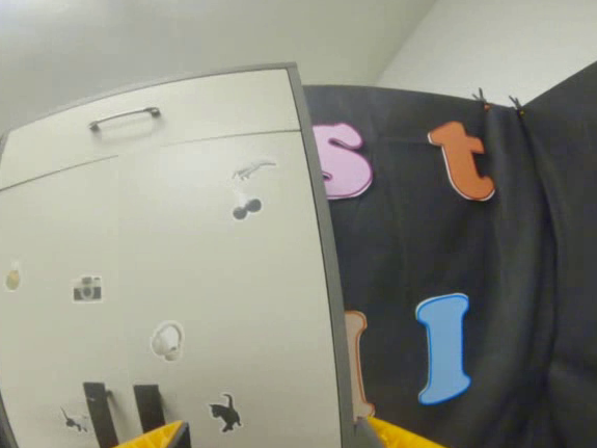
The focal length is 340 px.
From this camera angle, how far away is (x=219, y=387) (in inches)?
13.43

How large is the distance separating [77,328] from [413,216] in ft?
2.438

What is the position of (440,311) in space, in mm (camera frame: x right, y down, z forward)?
(350, 224, 729)

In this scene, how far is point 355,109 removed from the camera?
908 millimetres

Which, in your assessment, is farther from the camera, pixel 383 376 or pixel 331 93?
pixel 331 93

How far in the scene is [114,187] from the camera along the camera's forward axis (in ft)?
1.360

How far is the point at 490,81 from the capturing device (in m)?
1.117

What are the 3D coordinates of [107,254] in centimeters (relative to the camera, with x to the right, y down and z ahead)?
(-24.6, 3.5, 37.9)

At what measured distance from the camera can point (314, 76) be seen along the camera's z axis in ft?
6.869

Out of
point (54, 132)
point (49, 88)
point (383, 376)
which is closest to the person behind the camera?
point (54, 132)

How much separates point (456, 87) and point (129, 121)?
1455 mm

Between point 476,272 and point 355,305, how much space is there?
0.338 metres

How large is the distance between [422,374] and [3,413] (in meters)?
0.863

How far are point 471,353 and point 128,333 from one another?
2.552 feet

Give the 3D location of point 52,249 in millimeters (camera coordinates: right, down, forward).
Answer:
(-339, 23, 370)

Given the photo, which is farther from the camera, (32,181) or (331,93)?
(331,93)

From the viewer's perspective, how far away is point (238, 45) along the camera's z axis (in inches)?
64.58

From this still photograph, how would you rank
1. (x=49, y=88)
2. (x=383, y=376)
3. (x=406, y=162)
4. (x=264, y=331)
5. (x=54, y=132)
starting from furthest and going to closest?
(x=49, y=88) > (x=406, y=162) > (x=383, y=376) > (x=54, y=132) > (x=264, y=331)

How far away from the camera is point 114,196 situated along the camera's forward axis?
409 millimetres

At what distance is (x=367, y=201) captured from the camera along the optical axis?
0.791m

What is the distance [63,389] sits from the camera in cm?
30.5

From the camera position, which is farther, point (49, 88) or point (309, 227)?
point (49, 88)

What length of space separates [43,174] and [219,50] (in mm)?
1608
